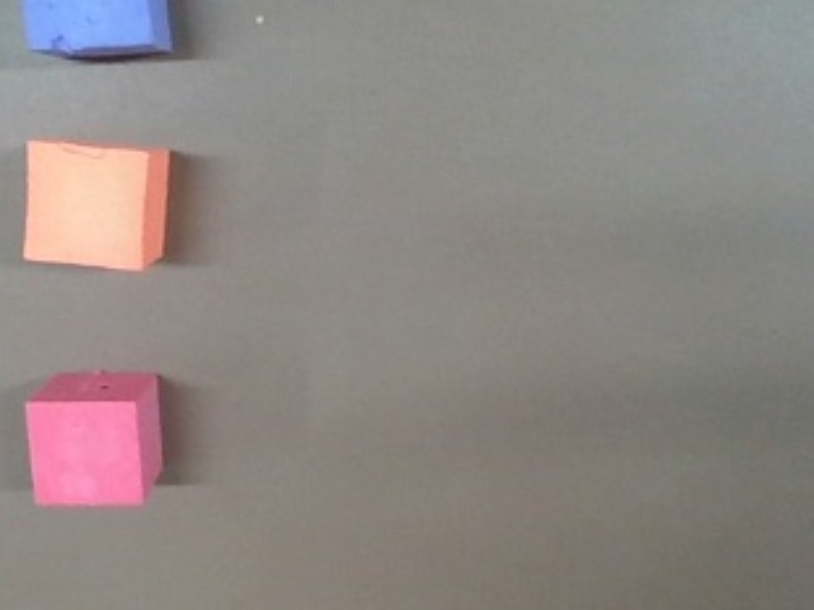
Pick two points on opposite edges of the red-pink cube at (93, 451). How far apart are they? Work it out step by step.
Physical span ≈ 7.5 cm
Opposite edges: (93, 374), (93, 504)
Apparent span = 504 − 374 = 130 px
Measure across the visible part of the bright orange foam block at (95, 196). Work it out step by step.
Physical span ≈ 5.9 cm
Opposite edges: (90, 264), (99, 147)
Apparent span = √((99 − 90)² + (264 − 147)²) = 117 px
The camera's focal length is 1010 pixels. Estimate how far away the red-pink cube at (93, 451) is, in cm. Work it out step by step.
Distance from the camera = focal length × physical span ÷ apparent span = 1010 × 7.5 ÷ 130 = 58.3 cm
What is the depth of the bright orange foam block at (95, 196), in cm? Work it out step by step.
Distance from the camera = focal length × physical span ÷ apparent span = 1010 × 5.9 ÷ 117 = 50.9 cm
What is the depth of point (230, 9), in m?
0.543
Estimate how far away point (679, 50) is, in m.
0.550
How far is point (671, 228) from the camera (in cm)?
57.4
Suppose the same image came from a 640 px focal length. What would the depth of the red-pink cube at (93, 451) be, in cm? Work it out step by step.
Distance from the camera = focal length × physical span ÷ apparent span = 640 × 7.5 ÷ 130 = 36.9 cm
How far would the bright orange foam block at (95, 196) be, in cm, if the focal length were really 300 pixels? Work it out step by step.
Distance from the camera = focal length × physical span ÷ apparent span = 300 × 5.9 ÷ 117 = 15.1 cm
